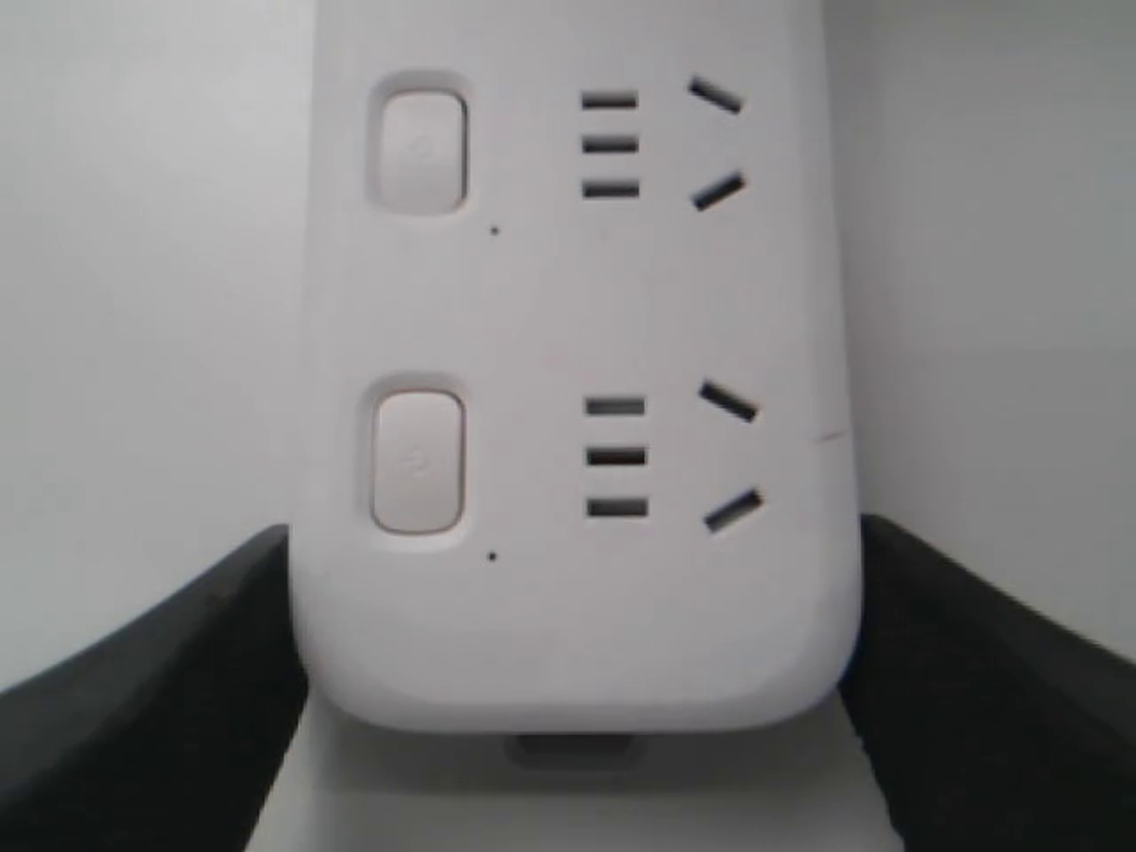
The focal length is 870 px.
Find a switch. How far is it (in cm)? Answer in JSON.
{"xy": [419, 425], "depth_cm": 11.0}
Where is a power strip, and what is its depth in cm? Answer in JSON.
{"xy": [574, 519], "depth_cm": 10.6}
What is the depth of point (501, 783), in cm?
12.8
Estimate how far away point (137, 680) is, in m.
0.079
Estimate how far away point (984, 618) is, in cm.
8.9
